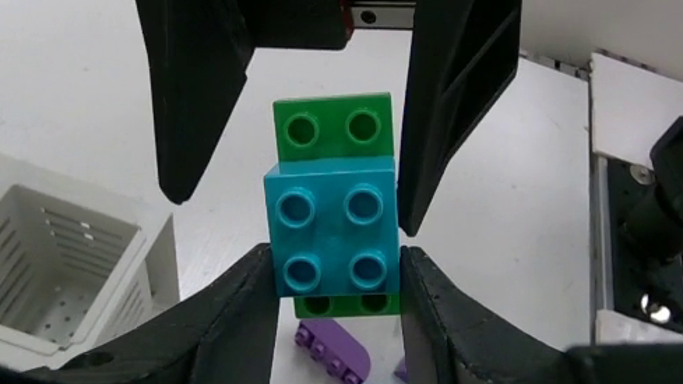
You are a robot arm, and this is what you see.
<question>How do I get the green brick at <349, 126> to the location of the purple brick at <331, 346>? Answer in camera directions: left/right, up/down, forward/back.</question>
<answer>left 1.7 cm; down 12.5 cm; forward 25.5 cm</answer>
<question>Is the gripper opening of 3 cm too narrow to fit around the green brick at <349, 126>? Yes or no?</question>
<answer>no</answer>
